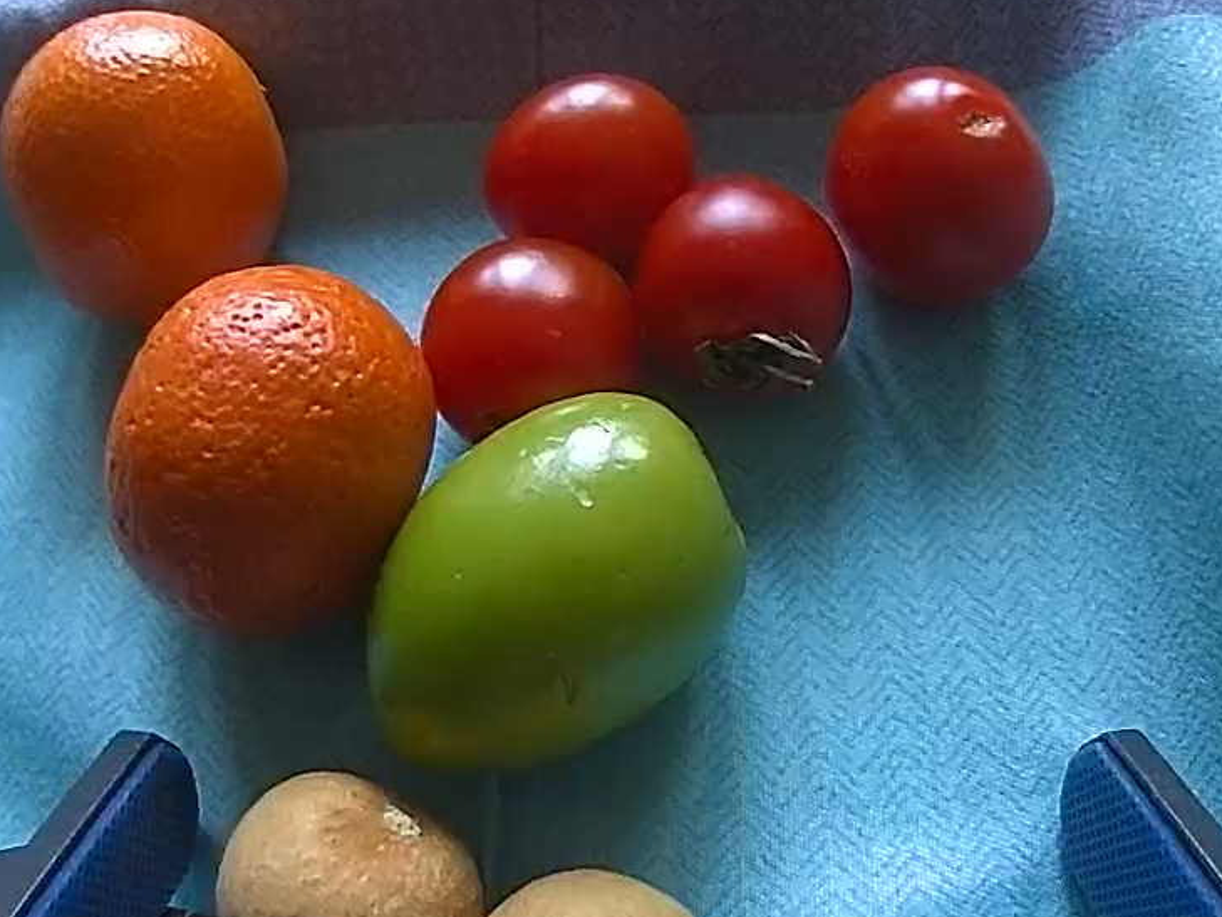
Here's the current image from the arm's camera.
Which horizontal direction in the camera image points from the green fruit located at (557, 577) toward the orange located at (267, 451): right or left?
left

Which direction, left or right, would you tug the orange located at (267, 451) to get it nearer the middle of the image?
right

